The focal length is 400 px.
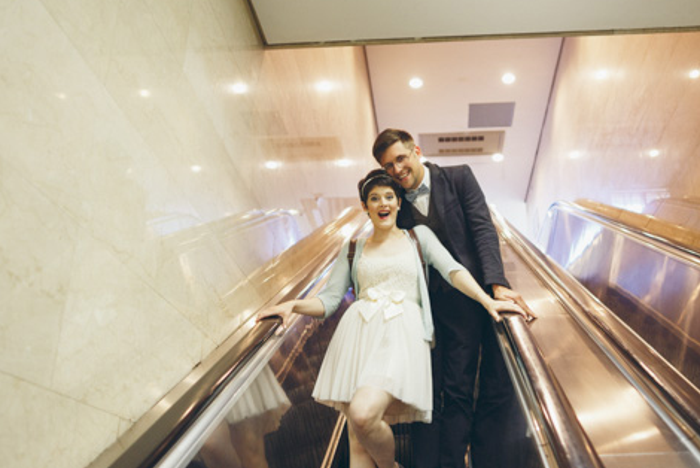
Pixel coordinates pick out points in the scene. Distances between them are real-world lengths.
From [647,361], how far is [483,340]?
846 millimetres

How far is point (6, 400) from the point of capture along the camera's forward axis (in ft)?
3.94

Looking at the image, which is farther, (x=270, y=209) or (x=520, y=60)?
(x=520, y=60)

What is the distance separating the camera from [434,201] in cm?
228

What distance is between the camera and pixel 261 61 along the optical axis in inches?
138

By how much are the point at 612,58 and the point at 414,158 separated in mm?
5342

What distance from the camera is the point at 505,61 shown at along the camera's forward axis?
8.27 m

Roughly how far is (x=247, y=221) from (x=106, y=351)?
5.14 ft

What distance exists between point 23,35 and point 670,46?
17.8ft

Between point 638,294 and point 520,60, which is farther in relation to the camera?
point 520,60

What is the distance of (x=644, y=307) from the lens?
121 inches

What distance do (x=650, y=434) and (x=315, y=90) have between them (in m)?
4.97

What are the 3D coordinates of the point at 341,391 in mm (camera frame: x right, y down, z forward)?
(-18, 683, 1725)

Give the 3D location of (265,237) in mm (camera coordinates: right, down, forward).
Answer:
(-621, 41, 3322)

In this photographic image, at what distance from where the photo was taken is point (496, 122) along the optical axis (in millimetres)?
9892

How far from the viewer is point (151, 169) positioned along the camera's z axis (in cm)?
204

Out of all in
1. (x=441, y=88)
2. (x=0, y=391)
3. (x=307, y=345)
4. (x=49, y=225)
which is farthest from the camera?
(x=441, y=88)

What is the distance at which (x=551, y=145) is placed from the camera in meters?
8.92

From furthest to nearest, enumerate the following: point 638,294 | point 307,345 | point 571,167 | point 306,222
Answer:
point 571,167 → point 306,222 → point 638,294 → point 307,345

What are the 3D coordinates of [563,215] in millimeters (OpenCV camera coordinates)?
(3326, -284, 5740)

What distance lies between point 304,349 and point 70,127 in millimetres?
1660

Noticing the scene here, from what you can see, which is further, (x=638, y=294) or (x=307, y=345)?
(x=638, y=294)

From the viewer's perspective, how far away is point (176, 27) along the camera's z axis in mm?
2421
